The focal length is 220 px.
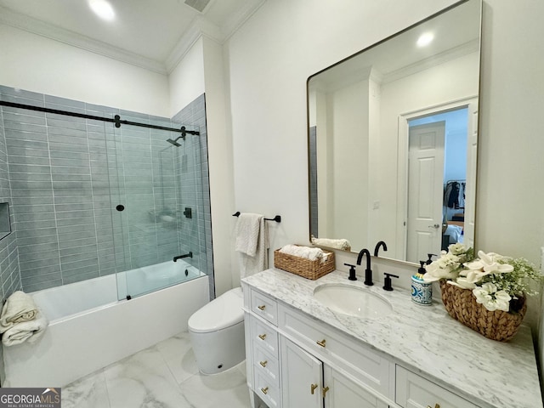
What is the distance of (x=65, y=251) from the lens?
2.22 meters

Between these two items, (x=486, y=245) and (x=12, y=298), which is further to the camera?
(x=12, y=298)

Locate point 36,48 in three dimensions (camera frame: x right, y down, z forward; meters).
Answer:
(-2.13, -1.40, 1.99)

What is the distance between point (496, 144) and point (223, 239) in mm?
2044

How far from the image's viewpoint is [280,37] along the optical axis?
5.15 ft

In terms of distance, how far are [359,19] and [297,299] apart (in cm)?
147

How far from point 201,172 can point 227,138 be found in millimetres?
433

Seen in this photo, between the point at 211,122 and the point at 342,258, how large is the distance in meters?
1.70

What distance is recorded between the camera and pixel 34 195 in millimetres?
2061

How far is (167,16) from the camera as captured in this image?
1931mm

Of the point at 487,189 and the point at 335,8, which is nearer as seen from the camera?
the point at 487,189

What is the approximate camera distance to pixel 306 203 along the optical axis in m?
1.51

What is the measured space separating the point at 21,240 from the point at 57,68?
1647 millimetres

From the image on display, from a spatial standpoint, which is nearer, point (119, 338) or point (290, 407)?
point (290, 407)

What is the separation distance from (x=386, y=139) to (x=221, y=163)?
1.54m

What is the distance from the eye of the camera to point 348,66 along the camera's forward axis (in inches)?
48.8

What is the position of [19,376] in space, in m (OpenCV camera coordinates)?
(-1.64, 1.12, 1.43)

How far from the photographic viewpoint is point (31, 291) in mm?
2051

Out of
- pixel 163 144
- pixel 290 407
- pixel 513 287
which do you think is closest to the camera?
pixel 513 287

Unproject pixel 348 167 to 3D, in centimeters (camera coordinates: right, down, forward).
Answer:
(46, -22, 131)

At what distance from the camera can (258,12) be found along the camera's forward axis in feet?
5.61

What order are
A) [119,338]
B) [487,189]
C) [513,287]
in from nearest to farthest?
[513,287]
[487,189]
[119,338]

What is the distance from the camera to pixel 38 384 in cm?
150
